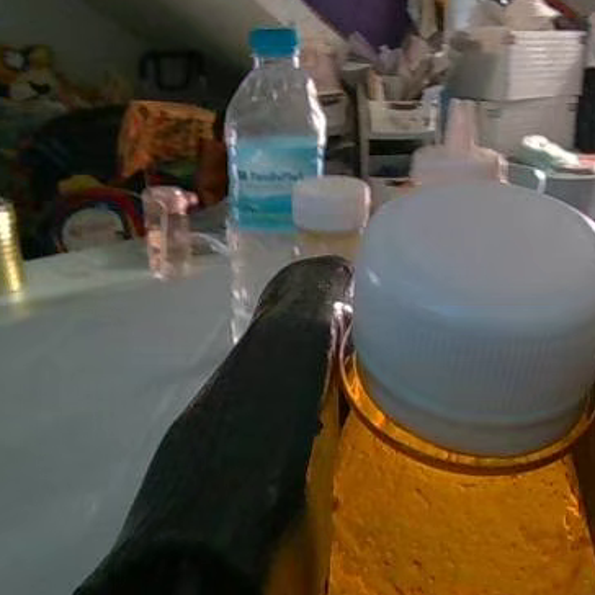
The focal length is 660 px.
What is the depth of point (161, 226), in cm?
119.6
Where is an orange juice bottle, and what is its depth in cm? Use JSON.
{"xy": [487, 285], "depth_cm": 6.4}
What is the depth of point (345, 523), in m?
0.080
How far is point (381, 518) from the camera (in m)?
0.078
